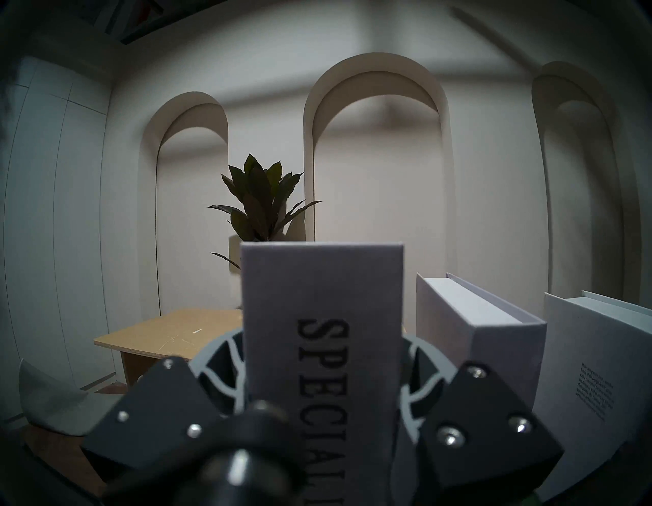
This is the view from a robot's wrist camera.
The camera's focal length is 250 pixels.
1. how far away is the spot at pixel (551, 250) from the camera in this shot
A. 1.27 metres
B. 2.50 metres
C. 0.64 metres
A
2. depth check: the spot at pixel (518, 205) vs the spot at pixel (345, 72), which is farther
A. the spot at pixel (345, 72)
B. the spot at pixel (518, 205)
A
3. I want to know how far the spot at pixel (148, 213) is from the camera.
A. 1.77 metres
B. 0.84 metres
A
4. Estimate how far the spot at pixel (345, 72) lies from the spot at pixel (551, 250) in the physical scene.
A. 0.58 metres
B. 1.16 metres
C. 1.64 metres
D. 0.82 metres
C
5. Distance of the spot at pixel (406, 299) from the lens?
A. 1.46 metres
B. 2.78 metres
A
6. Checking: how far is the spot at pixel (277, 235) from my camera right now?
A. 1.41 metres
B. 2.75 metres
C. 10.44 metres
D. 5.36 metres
A
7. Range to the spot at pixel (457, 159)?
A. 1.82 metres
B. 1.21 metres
B
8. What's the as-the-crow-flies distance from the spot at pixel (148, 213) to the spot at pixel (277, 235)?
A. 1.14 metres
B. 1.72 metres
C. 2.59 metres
A
